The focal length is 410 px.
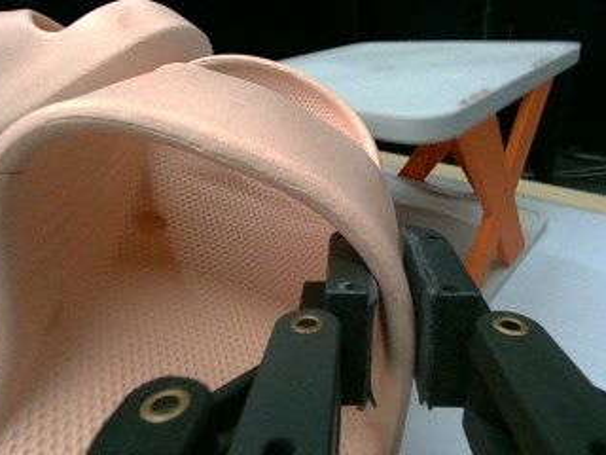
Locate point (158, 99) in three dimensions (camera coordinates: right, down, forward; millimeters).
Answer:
(-29, -25, 85)

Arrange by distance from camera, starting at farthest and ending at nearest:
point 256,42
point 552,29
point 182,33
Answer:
point 552,29 → point 256,42 → point 182,33

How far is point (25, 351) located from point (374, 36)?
1726 mm

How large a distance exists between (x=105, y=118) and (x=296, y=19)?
1601 mm

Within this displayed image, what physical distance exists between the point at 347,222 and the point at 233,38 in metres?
1.437

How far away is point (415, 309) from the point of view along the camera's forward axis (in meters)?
0.084

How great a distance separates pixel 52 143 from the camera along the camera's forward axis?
0.291 feet

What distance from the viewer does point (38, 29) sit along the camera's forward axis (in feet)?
0.604

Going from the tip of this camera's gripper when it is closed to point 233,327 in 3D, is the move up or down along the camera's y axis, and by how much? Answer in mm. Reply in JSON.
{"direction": "down", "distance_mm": 31}

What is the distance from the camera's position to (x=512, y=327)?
2.62 inches

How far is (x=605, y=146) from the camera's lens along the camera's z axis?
6.229 feet

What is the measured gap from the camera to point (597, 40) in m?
1.671

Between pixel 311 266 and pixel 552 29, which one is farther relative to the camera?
pixel 552 29

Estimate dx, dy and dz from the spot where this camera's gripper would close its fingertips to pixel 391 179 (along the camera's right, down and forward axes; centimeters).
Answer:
(9.5, -6.9, 41.6)

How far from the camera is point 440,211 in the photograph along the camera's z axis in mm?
442

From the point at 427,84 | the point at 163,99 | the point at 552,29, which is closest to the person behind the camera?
the point at 163,99

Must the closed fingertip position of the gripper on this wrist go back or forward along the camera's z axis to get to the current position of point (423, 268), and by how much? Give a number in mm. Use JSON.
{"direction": "back", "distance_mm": 27}

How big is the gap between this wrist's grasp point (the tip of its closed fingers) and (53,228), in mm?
84

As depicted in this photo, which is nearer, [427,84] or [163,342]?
[163,342]

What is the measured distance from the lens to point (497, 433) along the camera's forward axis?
0.206 ft

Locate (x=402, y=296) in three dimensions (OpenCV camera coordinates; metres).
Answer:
(0.021, 0.014, 0.083)

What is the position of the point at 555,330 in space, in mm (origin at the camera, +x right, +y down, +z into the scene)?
(186, 76, 286)

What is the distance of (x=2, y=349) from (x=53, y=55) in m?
0.131

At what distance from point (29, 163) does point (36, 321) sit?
0.047m

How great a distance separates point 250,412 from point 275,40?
5.176ft

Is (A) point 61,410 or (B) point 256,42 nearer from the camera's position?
(A) point 61,410

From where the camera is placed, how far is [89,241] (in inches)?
5.39
